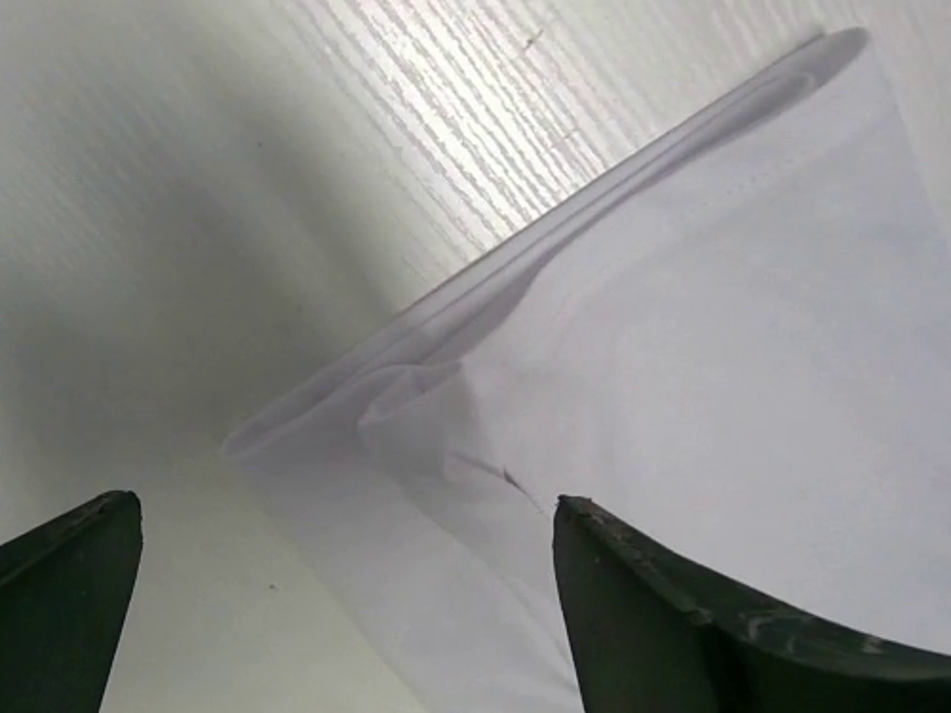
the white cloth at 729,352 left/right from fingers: 112 millimetres to the right
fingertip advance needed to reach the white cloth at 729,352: 76 millimetres
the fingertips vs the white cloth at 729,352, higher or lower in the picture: lower
